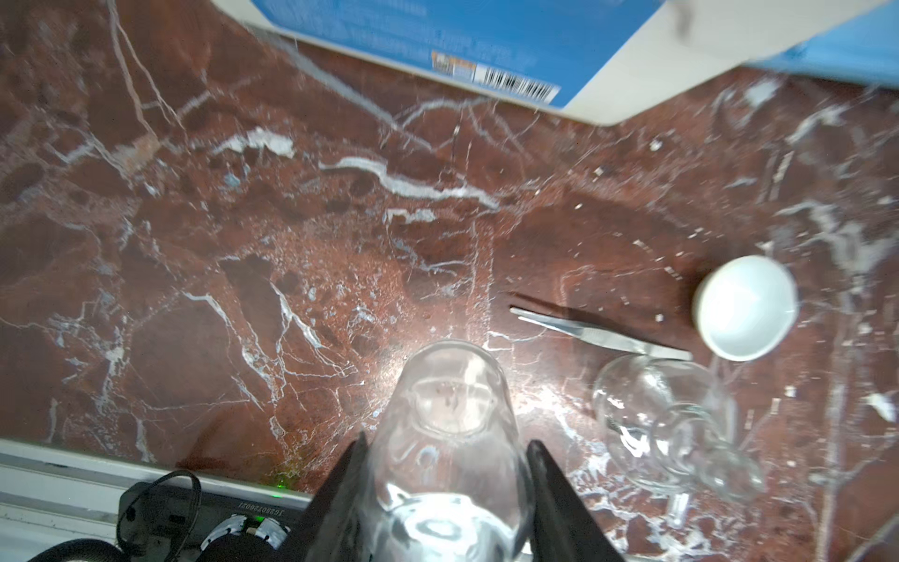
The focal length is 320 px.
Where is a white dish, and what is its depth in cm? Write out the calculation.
Location: (747, 299)
Edges: (702, 337), (792, 277)
Apparent size = √((792 − 702)² + (337 − 277)²) = 108 px
Actual size ≈ 6.9 cm
Distance = focal length × actual size ÷ apparent size = 320 × 6.9 ÷ 108 = 20.4 cm
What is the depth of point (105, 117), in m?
0.212
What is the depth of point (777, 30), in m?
0.100
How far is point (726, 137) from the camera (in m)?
0.219
